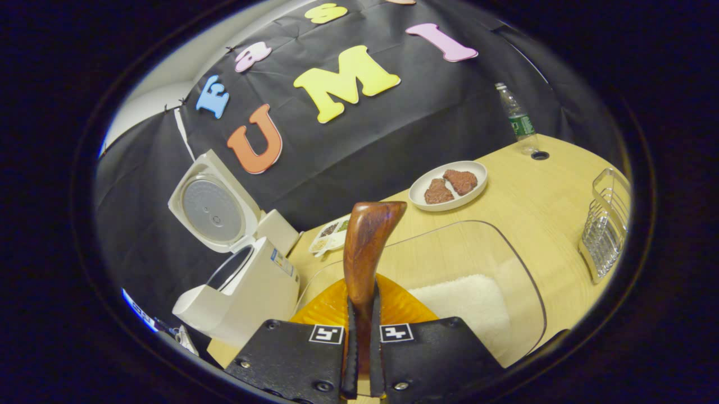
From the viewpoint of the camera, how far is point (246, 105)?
1.900 feet

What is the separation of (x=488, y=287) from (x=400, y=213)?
17.3cm

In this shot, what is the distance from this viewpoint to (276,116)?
607 mm

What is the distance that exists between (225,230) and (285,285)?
0.693ft

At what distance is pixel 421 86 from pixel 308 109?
430 mm

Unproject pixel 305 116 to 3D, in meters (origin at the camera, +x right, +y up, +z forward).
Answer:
(-0.216, 0.392, 0.599)

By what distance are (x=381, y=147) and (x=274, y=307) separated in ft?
1.983

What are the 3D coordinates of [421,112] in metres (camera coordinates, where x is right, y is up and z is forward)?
(0.205, 0.358, 0.514)

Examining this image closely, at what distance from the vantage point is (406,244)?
0.324 metres

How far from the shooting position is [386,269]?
11.59 inches

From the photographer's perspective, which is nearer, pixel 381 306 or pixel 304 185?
pixel 381 306

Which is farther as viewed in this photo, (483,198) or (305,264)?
(305,264)

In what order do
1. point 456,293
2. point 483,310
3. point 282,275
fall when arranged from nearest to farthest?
1. point 483,310
2. point 456,293
3. point 282,275

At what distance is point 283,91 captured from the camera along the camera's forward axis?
55.7cm

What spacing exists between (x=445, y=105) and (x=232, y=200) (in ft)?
2.241

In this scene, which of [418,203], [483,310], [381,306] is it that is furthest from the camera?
[418,203]

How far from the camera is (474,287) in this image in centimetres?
16.3

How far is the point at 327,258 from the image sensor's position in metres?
0.438

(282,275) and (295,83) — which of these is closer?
(282,275)

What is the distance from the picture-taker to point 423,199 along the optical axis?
0.430 m

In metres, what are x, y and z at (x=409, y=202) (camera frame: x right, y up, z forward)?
(0.130, 0.007, 0.472)

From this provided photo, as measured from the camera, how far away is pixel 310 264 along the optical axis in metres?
0.450

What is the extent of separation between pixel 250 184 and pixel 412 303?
846mm
